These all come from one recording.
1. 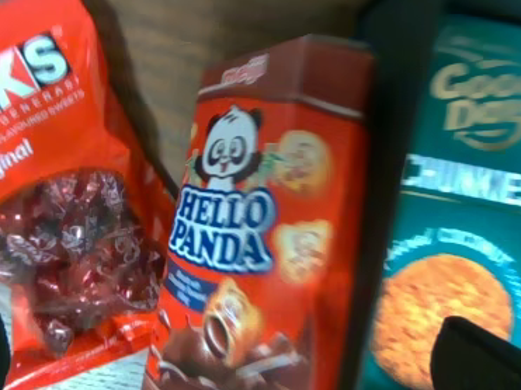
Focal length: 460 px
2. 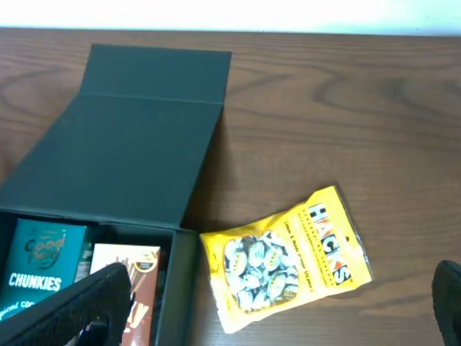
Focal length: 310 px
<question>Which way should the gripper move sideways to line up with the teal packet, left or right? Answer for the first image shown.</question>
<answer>right</answer>
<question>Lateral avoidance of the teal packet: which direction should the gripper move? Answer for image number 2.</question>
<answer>right</answer>
